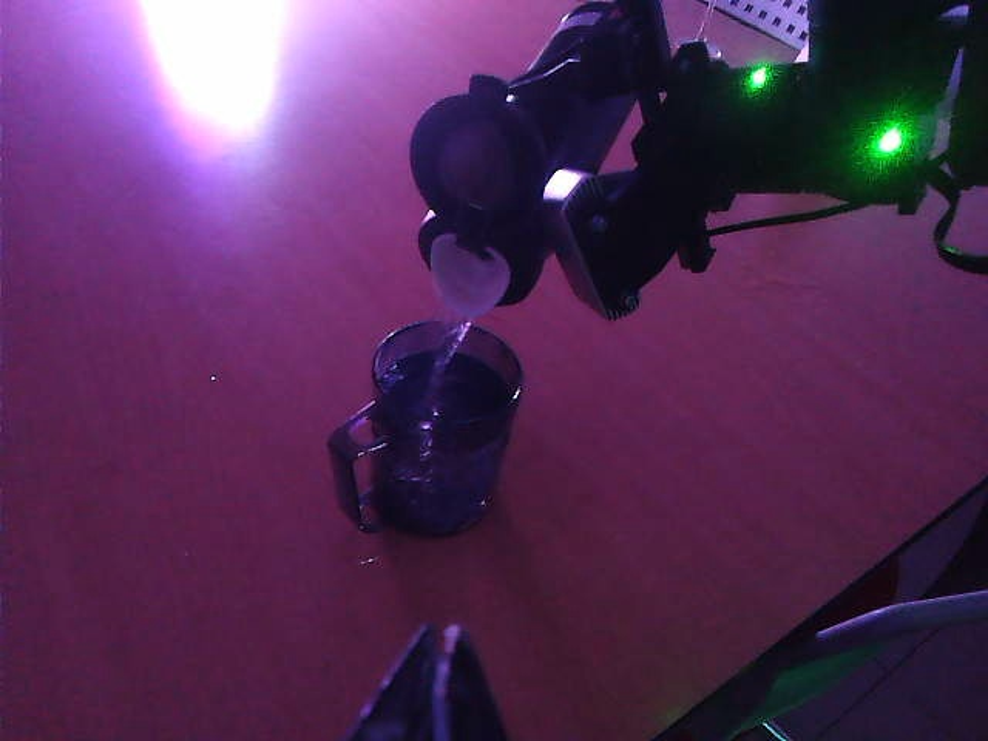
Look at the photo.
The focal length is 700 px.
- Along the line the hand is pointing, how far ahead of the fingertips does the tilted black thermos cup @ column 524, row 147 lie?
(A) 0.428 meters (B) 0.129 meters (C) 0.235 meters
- C
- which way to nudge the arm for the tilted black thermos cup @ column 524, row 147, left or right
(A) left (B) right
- B
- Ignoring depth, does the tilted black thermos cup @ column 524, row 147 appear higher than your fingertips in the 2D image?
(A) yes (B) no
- A
